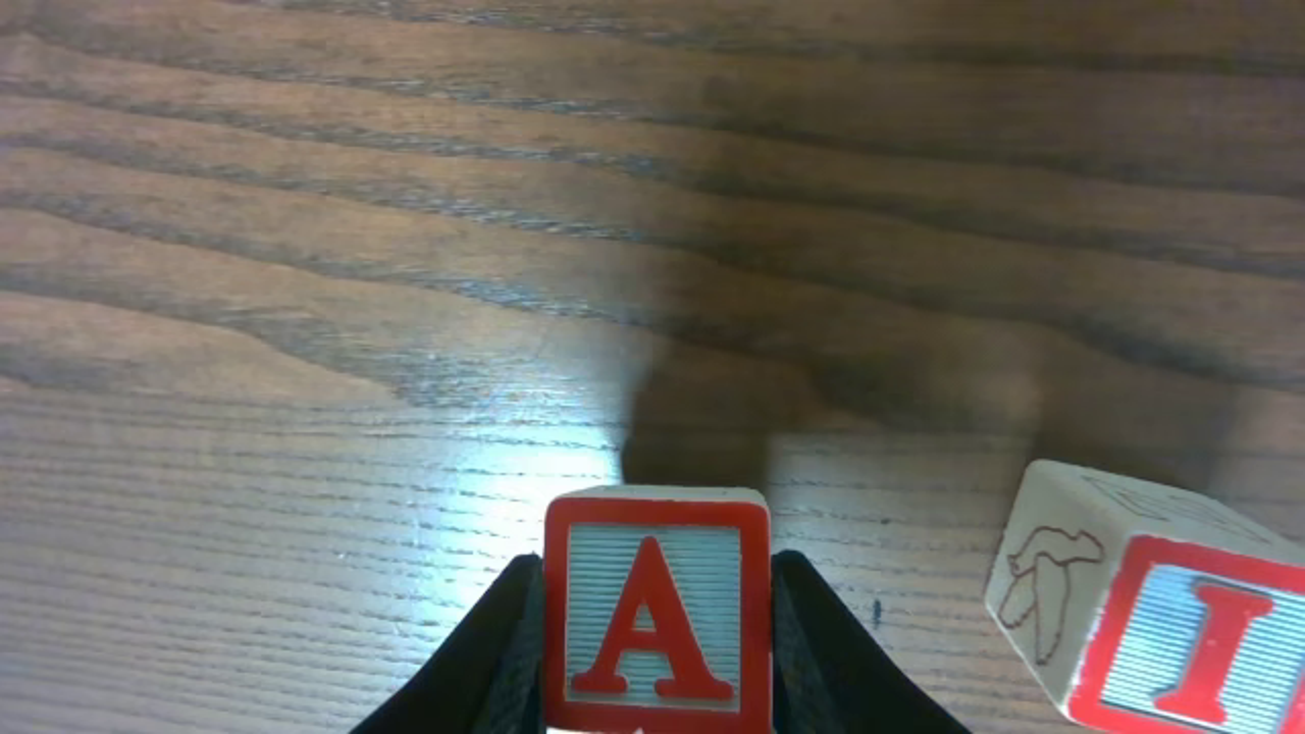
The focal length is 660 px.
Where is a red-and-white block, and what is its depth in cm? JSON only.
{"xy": [655, 549], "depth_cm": 8.2}
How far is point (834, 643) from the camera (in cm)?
6.8
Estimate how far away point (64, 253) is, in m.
0.132
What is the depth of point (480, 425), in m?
0.127
